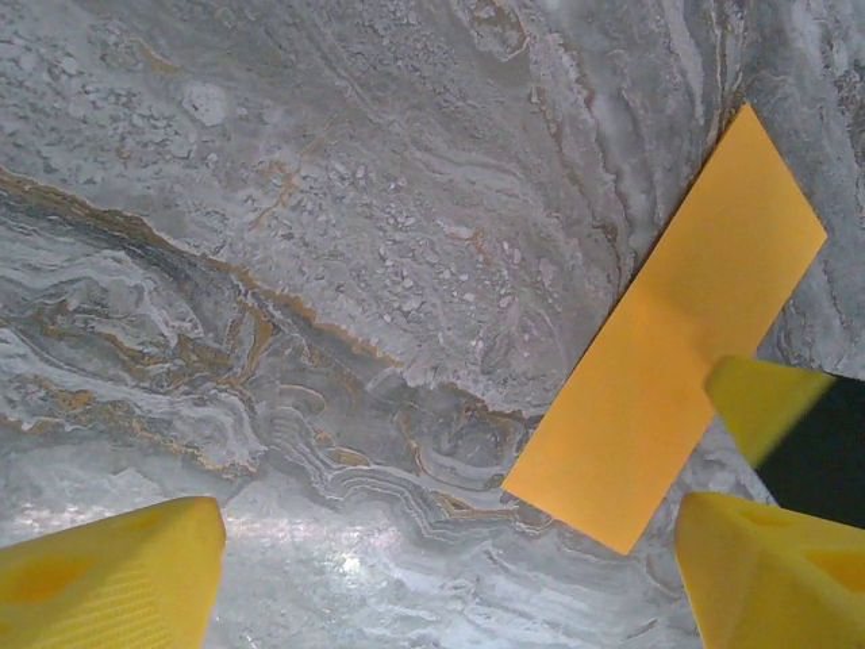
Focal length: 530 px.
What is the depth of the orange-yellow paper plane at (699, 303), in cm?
25.6
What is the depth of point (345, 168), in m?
0.157
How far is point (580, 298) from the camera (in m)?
0.213
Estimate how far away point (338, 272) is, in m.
0.163
